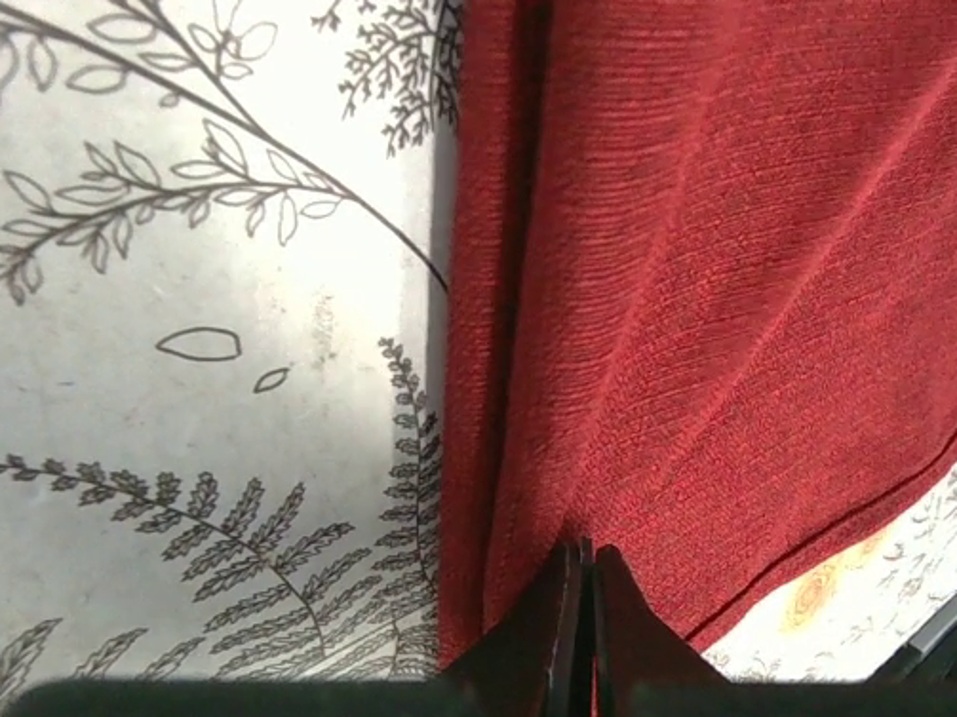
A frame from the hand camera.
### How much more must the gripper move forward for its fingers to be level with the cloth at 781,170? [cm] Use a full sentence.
The approach depth from the fingertips to the cloth at 781,170 is about 4.5 centimeters.

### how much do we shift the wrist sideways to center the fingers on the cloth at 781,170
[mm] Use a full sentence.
Seen from the wrist camera, the cloth at 781,170 is offset from the fingertips by 34 millimeters to the right.

